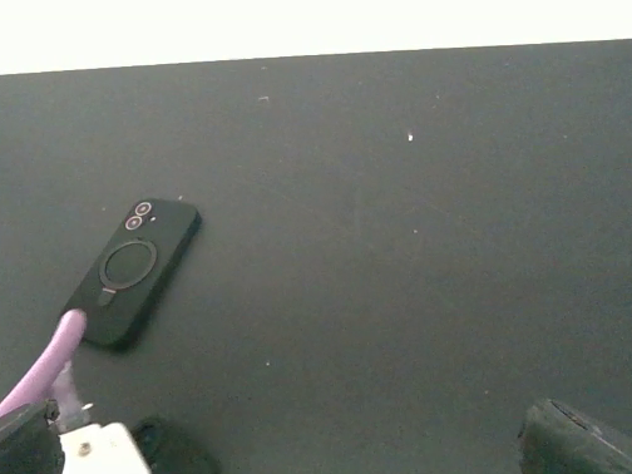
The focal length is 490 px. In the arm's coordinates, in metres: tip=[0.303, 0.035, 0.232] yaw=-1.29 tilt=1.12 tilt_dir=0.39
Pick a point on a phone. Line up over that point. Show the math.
Phone: at (122, 286)
Spot straight below the gripper: below the picture
Error right in the picture ≈ -0.192 m
Error up in the picture ≈ 0.204 m
Picture right, in the arm's axes = (cos(yaw), sin(yaw)) = (cos(-1.29), sin(-1.29)) = (0.277, -0.961)
Picture up, in the arm's axes = (-sin(yaw), cos(yaw)) = (0.961, 0.277)
Move = error right * picture right + error up * picture up = -0.192 * (0.277, -0.961) + 0.204 * (0.961, 0.277) = (0.143, 0.241) m
Goal = tip + move = (0.303, 0.035) + (0.143, 0.241) = (0.446, 0.276) m
Distance to move = sqrt(0.143^2 + 0.241^2) = 0.280 m
Lined up before the move (within 0.02 m)? 0.280 >= 0.02, so no
